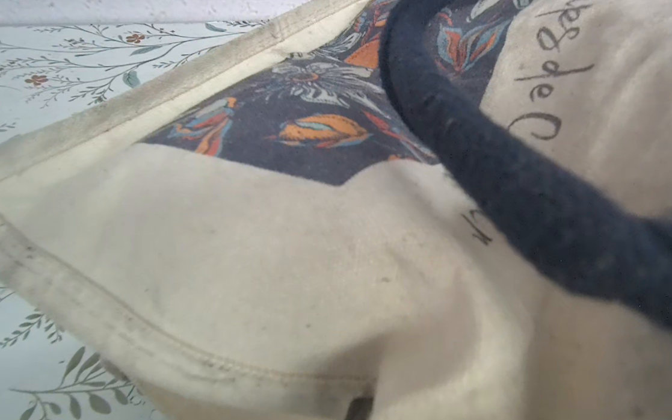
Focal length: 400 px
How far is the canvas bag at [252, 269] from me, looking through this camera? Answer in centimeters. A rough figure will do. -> Approximately 9 centimeters.
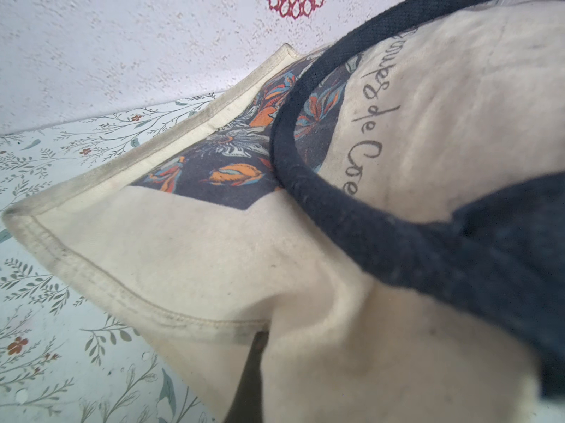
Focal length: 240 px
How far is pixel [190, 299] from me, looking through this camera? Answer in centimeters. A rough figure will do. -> Approximately 9 centimeters.
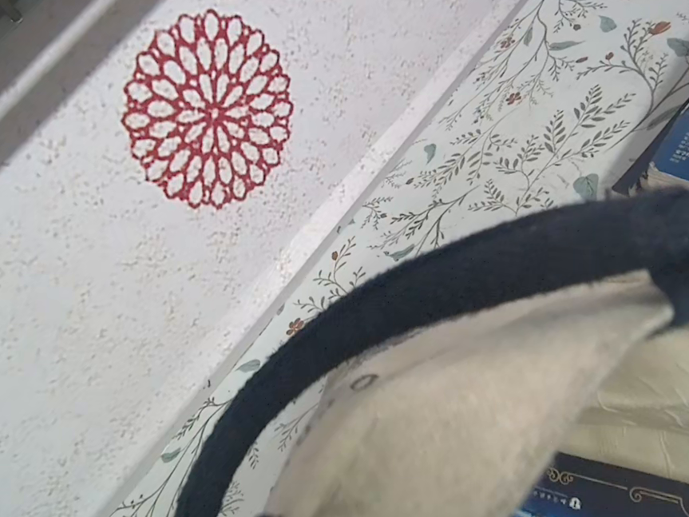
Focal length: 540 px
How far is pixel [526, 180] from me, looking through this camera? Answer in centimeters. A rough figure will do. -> Approximately 47 centimeters.
